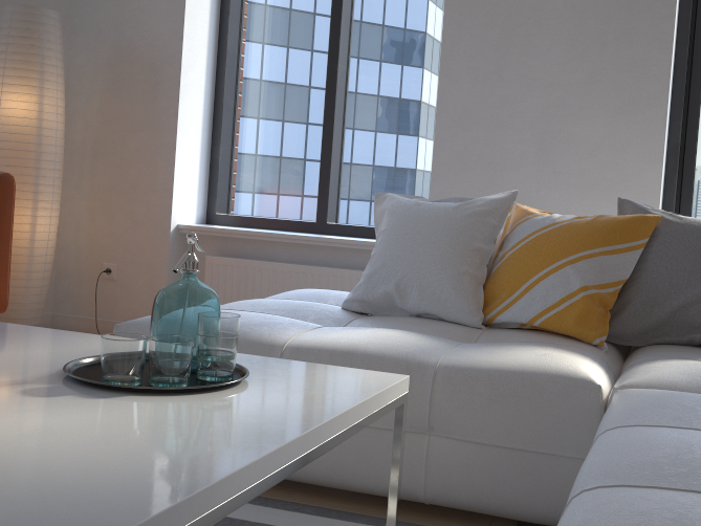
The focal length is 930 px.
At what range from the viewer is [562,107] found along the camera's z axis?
393cm

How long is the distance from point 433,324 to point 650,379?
2.65ft

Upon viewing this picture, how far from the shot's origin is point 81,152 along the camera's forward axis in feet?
15.7

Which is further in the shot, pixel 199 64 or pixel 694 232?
pixel 199 64

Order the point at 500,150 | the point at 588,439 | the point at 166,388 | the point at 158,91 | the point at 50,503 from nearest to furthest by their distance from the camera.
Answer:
1. the point at 50,503
2. the point at 166,388
3. the point at 588,439
4. the point at 500,150
5. the point at 158,91

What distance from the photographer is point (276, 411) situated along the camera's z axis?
1521 millimetres

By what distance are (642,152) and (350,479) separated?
2.15 m

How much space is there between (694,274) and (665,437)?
48.6 inches

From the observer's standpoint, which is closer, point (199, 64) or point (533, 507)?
point (533, 507)

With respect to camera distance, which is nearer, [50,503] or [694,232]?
[50,503]

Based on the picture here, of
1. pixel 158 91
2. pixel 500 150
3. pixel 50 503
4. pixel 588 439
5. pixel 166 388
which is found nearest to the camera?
pixel 50 503

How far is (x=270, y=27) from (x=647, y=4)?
6.57 feet

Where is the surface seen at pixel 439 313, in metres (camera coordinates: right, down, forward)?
(0.28, 0.16, 2.88)

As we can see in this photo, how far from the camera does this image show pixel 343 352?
7.82 feet

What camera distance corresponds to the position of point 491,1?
13.2 feet

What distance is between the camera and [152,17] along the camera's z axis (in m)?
4.61

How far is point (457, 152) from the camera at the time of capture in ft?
13.4

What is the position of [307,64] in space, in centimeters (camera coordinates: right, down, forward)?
(-22, -103, 483)

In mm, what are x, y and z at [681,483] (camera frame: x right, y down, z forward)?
(476, 318, 1320)

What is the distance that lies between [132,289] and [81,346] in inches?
109

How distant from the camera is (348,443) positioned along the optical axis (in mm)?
2350

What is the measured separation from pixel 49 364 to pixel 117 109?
10.2 ft

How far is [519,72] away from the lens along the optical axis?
3.99 metres
